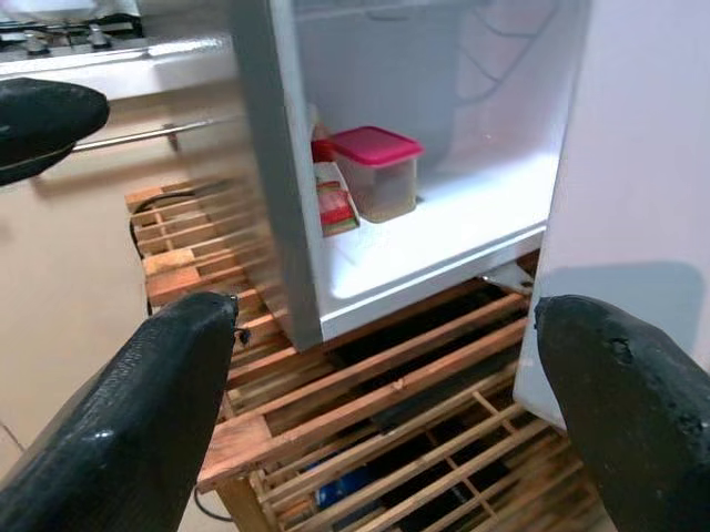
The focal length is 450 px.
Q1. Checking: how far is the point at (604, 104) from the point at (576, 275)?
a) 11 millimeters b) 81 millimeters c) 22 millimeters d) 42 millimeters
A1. b

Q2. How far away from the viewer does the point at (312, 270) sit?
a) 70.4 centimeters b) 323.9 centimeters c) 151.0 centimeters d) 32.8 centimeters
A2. d

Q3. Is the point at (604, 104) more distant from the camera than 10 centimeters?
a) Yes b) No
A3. a

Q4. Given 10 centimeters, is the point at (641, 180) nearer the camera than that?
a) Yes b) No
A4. b

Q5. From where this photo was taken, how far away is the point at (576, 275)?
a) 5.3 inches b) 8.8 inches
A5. b

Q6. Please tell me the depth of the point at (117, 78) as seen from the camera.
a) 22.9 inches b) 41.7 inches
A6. a

